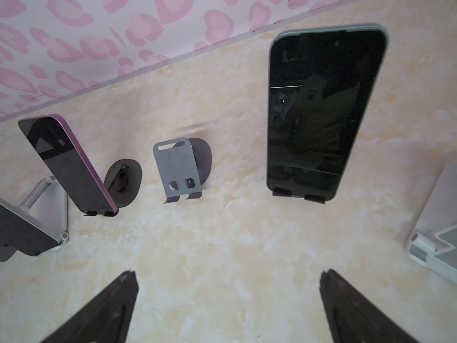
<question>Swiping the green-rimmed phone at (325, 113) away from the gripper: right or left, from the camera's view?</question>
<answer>right</answer>
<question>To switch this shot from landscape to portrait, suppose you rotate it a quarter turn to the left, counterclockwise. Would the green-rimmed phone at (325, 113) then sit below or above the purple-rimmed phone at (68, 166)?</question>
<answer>above</answer>
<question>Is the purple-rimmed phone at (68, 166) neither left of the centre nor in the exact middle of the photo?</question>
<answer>no</answer>
